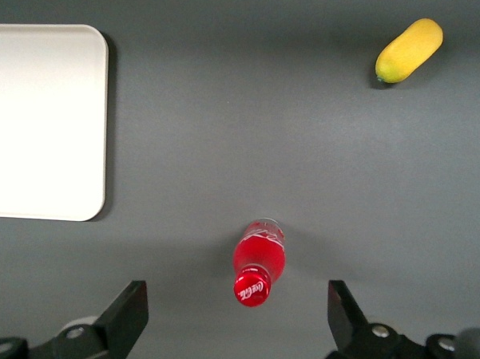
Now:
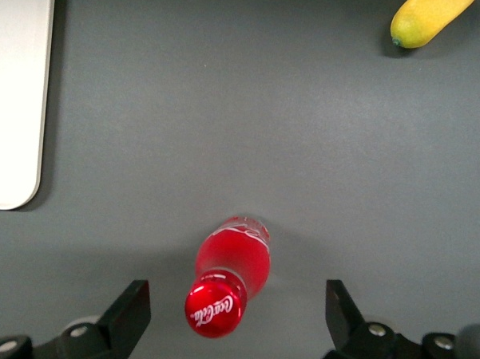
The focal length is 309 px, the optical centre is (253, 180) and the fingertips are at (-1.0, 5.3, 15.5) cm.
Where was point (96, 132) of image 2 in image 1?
[145, 158]
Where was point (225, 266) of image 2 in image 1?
[256, 262]
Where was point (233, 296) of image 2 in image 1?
[263, 281]
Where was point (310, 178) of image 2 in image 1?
[315, 188]
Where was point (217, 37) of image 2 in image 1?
[236, 78]
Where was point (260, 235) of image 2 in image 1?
[277, 238]
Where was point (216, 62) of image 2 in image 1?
[237, 99]
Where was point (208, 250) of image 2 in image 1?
[242, 251]
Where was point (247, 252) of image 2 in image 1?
[269, 252]
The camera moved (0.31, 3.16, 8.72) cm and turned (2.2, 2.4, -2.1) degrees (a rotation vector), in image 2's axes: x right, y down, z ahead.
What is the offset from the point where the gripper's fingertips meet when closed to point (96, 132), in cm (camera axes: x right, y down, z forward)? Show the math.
Match in image 1: (145, 158)
Lens distortion: small
Without the rotation = (145, 158) rotated by (-2.2, -2.4, 2.1) degrees = (131, 165)
Disparity in x = 131 - 96 = 35 px
Pixels from centre = 131 - 253 = -122 px
Depth = (focal length × move right - pixels from centre × move ahead) / disparity = (309 × 0.31 - (-122) × 8.72) / 35 = (95.79 - (-1063.84)) / 35 = 1159.63 / 35 = 33.1 cm
Right of the camera ≈ -17.0 cm
Down from the camera ≈ -5.2 cm
Offset = (right, down, depth) - fingertips = (-17.0, -5.2, 33.1) - (-1.0, 5.3, 15.5) = (-16.0, -10.5, 17.6) cm
If I closed now, would that point be between the fingertips? no
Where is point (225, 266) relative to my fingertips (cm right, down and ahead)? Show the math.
Match in image 1: (256, 262)
Lens distortion: small, but the shift is too small to rely on once the turn is undone
Depth by eye ≈ 15.7 cm
Right of the camera = (x - centre x) × depth / focal length = (225 - 253) × 15.7 / 309 = -1.4 cm
Down from the camera = (y - centre y) × depth / focal length = (266 - 180) × 15.7 / 309 = 4.4 cm
Offset = (right, down, depth) - fingertips = (-1.4, 4.4, 15.7) - (-1.0, 5.3, 15.5) = (-0.4, -0.9, 0.2) cm
If I closed now, would that point be between the fingertips? yes
